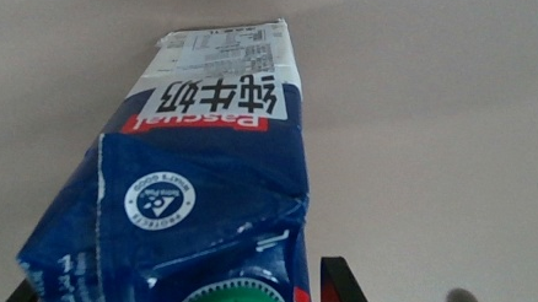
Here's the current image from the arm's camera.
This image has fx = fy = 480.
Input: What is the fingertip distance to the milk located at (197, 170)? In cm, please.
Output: 5.3 cm away.
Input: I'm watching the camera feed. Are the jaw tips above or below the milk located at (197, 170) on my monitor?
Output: In the camera image, the jaw tips are below the milk located at (197, 170).
